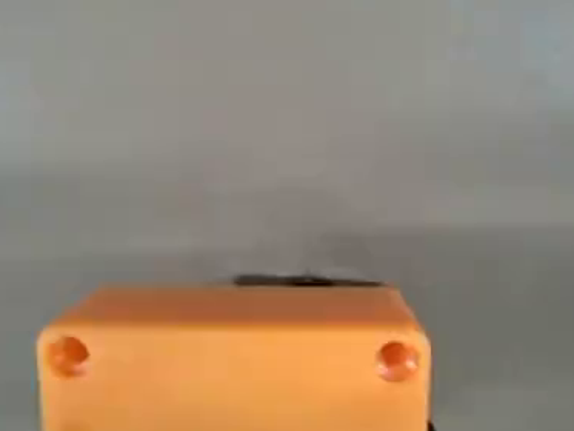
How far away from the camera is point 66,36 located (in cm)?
25.5

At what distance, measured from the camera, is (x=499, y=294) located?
0.271 meters

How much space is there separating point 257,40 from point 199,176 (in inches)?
2.47

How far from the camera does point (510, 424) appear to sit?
11.06 inches

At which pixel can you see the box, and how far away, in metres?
(230, 394), 0.113 metres

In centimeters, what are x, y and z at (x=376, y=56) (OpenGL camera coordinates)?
(3.7, 6.7, -25.4)

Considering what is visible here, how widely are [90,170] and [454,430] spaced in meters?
0.209

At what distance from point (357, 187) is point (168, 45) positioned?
0.331ft

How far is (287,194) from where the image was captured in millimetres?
265

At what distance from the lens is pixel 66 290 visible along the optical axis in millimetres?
273

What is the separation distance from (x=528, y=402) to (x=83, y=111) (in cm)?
24.3

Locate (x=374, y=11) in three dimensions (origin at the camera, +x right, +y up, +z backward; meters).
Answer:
(0.036, 0.085, -0.251)

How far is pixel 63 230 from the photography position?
26.9 cm

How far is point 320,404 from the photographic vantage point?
0.113 metres

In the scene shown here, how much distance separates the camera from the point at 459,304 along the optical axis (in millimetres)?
272
